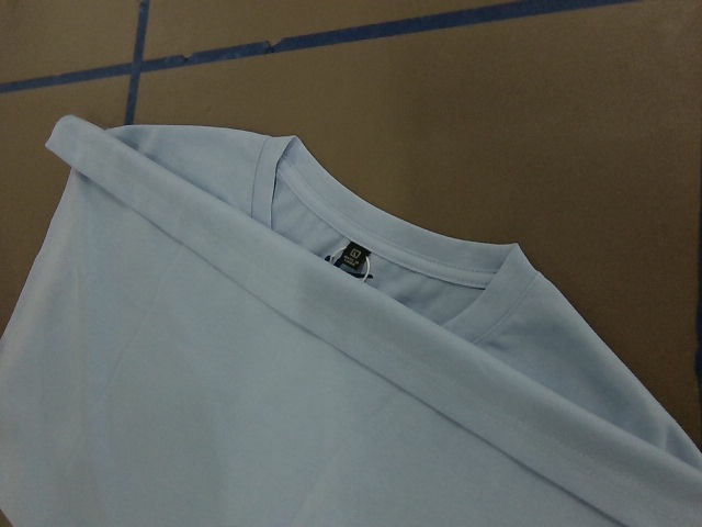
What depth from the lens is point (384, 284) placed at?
0.993ft

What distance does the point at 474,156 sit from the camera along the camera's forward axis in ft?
0.953

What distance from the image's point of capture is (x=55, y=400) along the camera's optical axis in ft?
1.287

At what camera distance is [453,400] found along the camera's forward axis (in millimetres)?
274

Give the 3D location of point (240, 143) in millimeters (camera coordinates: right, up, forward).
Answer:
(-77, 82, 352)

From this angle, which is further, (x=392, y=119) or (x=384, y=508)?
(x=392, y=119)

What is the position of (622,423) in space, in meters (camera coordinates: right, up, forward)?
(0.130, -0.078, 0.244)

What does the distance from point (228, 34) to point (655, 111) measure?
0.287 meters

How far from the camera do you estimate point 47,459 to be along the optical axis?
15.20 inches

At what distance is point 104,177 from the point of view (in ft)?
1.282

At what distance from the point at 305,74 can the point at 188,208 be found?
124 mm

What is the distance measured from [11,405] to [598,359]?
1.426ft

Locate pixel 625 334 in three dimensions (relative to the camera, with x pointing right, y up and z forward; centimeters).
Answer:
(13.5, -3.6, 25.0)

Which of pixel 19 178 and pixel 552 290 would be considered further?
pixel 19 178

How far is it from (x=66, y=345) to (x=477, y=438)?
1.040 feet

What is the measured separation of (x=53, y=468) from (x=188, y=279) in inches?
7.23

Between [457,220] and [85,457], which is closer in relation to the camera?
[457,220]

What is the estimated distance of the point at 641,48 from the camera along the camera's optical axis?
264 mm

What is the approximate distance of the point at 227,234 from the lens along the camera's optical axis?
0.345 meters

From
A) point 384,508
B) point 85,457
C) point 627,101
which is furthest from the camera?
point 85,457

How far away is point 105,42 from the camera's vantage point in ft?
1.398

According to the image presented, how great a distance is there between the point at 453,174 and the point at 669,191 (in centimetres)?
10.9

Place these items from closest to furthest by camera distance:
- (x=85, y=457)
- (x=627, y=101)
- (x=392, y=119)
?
1. (x=627, y=101)
2. (x=392, y=119)
3. (x=85, y=457)
